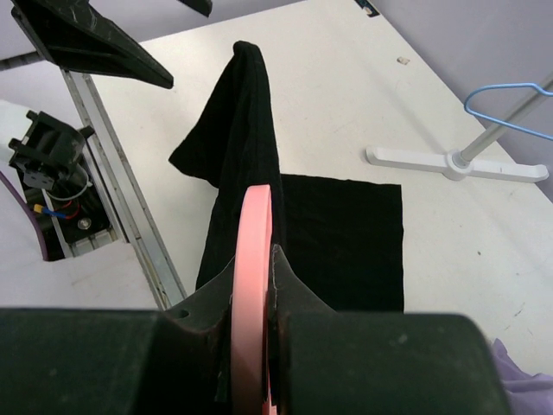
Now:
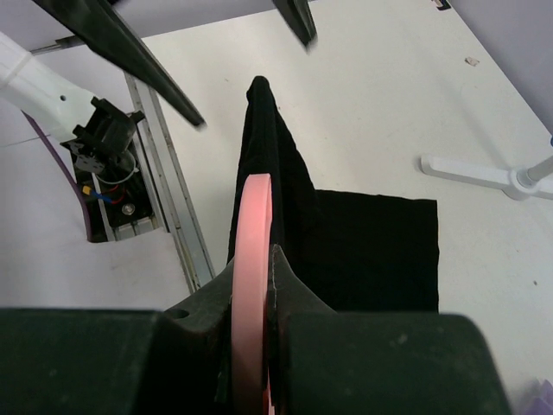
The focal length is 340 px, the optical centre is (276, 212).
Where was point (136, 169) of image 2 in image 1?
[89, 184]
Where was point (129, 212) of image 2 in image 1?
[85, 226]
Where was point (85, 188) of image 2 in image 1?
[37, 207]
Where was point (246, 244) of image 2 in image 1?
moved
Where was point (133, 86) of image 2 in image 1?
[80, 103]
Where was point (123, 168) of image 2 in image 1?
[75, 183]
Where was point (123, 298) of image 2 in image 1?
hidden
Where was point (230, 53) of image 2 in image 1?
[176, 66]
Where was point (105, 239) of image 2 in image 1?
[62, 256]
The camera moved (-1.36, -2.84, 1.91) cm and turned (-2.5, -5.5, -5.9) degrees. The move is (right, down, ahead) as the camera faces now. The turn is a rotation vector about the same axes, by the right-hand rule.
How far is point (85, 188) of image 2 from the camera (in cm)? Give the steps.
Same point in image 1: (37, 207)
Lens distortion: small
Without the rotation = (37, 207) rotated by (2.5, 5.5, 5.9) degrees = (85, 171)
Shift in y = 171 - 188 = -17 px
Pixels from centre = 171 - 212 = -41 px
Depth = (focal length * move down - pixels from centre * move ahead) / shift = (340 * (-2.84) - (-41) * 1.91) / (-17) = (-965.6 - (-78.31)) / (-17) = -887.29 / (-17) = 52.2 cm
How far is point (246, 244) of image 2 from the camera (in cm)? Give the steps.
Same point in image 1: it moved, so can't triangulate
Depth by eye ~ 8.8 cm
